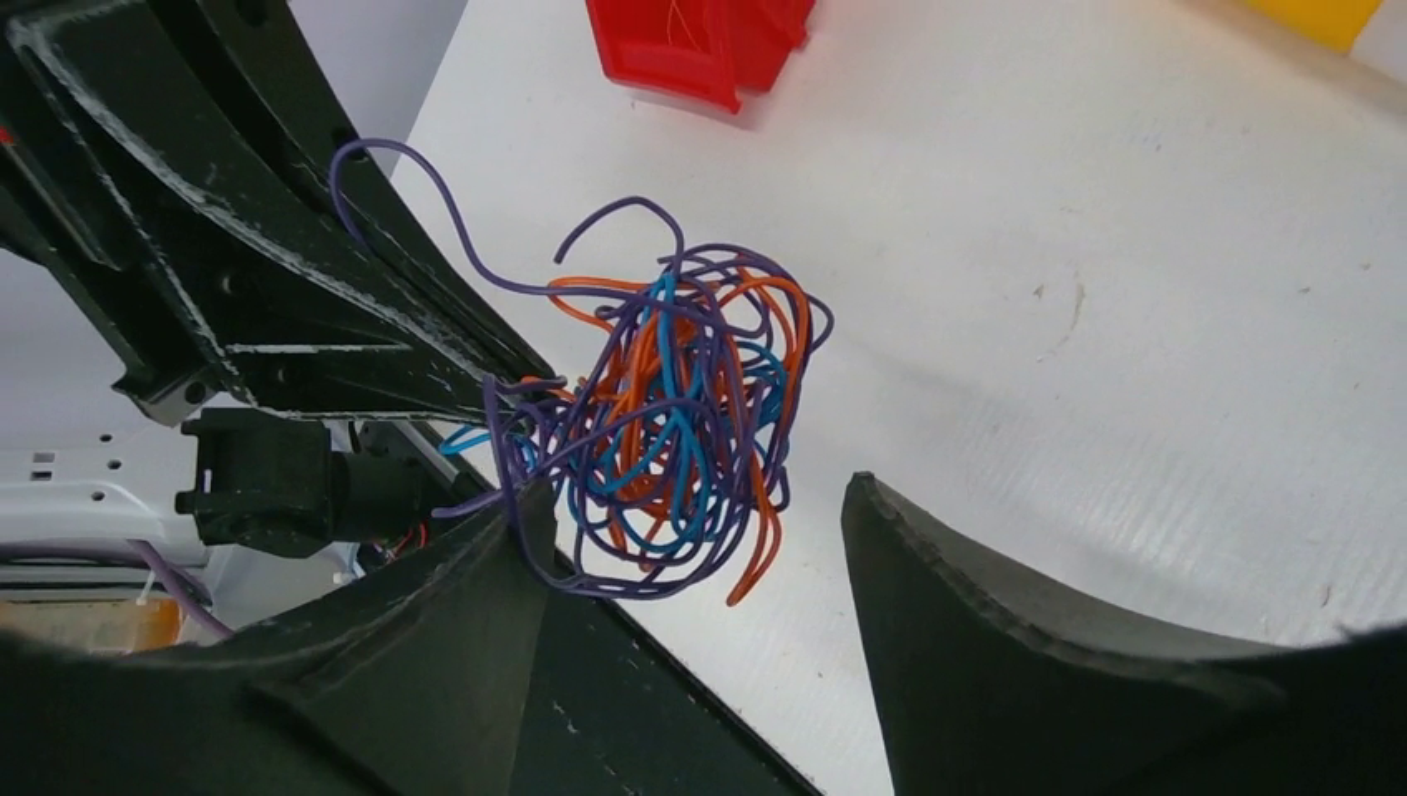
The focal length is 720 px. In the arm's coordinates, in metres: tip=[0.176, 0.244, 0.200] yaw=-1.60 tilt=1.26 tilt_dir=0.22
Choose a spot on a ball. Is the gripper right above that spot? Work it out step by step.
Ball: at (672, 423)
Where the gripper would land: (705, 481)
Error right in the picture ≈ -0.002 m
Error up in the picture ≈ 0.012 m
Picture right, in the arm's axes = (cos(yaw), sin(yaw)) = (cos(-1.60), sin(-1.60)) = (-0.029, -1.000)
Picture up, in the arm's axes = (-sin(yaw), cos(yaw)) = (1.000, -0.029)
Move = error right × picture right + error up × picture up = -0.002 × (-0.029, -1.000) + 0.012 × (1.000, -0.029) = (0.012, 0.002) m
Target = tip + move = (0.176, 0.244) + (0.012, 0.002) = (0.188, 0.246) m
Distance to move = √(0.012² + 0.002²) = 0.012 m
Lined up (within 0.02 m)? 0.012 < 0.02, so yes
